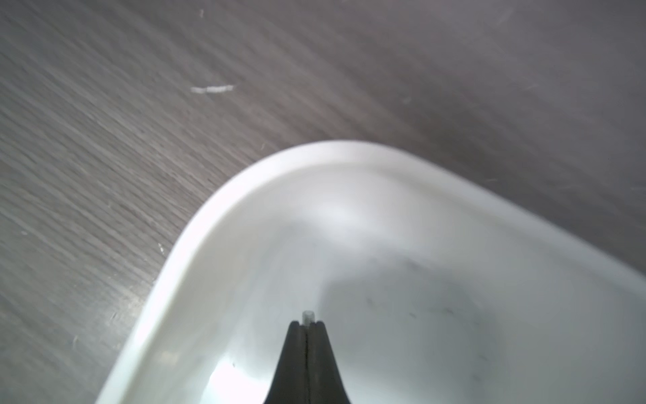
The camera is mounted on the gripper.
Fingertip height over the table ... 0.024 metres
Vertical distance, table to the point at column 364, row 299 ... 0.000 metres
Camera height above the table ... 0.124 metres
